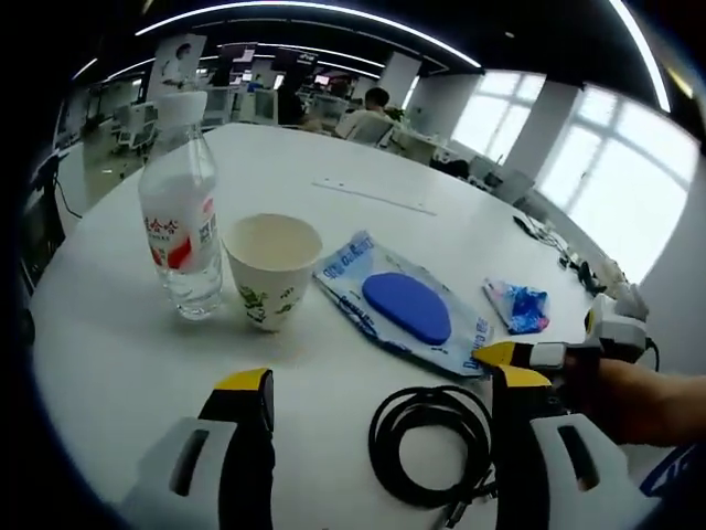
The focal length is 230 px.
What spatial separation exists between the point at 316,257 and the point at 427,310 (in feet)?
0.498

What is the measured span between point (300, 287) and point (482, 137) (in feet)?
13.434

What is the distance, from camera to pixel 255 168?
0.420m

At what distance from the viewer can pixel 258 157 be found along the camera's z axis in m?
0.473

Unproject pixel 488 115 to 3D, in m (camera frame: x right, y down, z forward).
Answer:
(1.875, -2.638, 2.921)

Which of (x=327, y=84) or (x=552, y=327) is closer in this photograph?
(x=552, y=327)

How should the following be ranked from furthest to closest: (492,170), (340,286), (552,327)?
(492,170) > (552,327) > (340,286)

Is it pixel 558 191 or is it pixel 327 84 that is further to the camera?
pixel 327 84

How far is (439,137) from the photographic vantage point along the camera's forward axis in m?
3.174

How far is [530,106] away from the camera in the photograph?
2.108 meters

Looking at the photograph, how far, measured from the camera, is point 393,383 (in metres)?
0.191

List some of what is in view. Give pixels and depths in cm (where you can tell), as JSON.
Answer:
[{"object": "water bottle", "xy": [179, 221]}, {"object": "coiled black cable", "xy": [430, 442]}, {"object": "white table", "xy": [332, 167], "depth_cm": 55.9}]

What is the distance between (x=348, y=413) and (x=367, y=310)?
0.106 m

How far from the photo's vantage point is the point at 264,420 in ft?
0.230

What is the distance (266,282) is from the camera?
0.455 ft

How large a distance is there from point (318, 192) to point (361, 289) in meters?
0.256

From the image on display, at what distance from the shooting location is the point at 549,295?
18.46 inches

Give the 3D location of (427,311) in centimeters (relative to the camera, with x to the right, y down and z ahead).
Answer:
(5.8, 4.4, 25.6)
